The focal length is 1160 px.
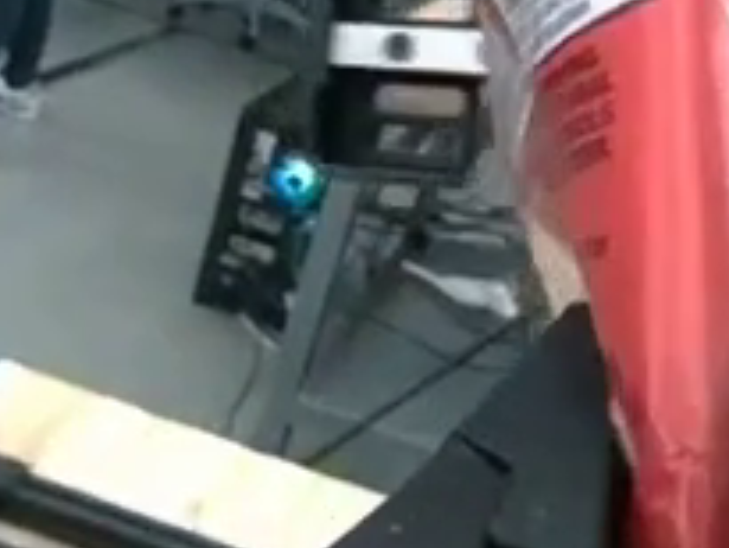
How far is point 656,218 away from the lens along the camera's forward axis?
3.26 inches

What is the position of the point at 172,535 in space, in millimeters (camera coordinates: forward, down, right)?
(661, 138, -99)

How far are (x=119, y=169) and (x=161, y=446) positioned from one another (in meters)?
3.139

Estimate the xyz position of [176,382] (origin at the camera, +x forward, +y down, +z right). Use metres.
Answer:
(2.643, 0.228, -0.397)

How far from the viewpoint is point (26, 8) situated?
3.574 metres

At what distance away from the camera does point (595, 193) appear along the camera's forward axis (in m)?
0.087

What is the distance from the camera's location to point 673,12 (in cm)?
8.3

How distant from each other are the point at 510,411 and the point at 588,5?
32mm

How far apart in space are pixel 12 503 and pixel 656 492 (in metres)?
0.619

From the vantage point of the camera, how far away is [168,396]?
8.503 feet

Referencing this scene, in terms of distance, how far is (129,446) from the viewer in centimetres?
74.7

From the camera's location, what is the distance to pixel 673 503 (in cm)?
8.0

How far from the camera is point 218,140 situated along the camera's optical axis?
432.5 centimetres

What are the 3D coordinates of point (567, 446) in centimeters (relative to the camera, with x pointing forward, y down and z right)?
(7.3, 1.1, 1.3)

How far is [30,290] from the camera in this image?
289.0 centimetres

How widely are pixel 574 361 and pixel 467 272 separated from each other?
2.996 m

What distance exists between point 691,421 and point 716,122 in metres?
0.022
